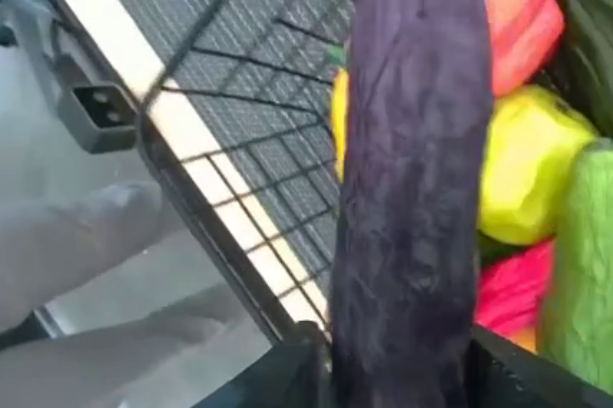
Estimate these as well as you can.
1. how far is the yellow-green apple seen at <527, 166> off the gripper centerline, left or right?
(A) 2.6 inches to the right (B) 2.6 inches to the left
A
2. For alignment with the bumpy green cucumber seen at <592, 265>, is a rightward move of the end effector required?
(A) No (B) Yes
B
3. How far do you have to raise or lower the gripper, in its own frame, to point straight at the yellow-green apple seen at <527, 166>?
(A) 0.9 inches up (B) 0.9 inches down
A
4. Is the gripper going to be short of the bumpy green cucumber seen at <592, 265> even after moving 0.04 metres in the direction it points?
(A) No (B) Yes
B
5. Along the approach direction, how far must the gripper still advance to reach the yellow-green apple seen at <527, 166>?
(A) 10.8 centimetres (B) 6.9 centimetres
A
